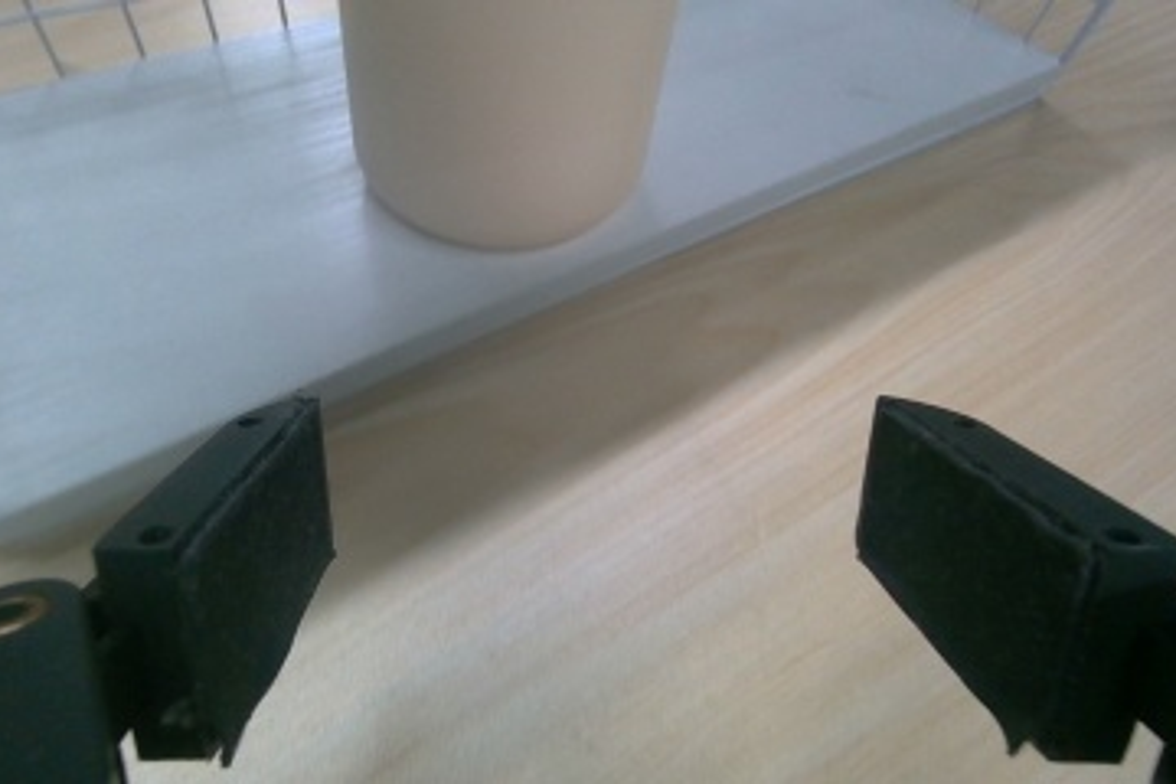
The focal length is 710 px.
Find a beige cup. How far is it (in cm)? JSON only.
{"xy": [511, 112], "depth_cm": 16.4}
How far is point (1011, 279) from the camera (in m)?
0.23
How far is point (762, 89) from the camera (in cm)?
25.5
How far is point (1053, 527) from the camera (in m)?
0.07
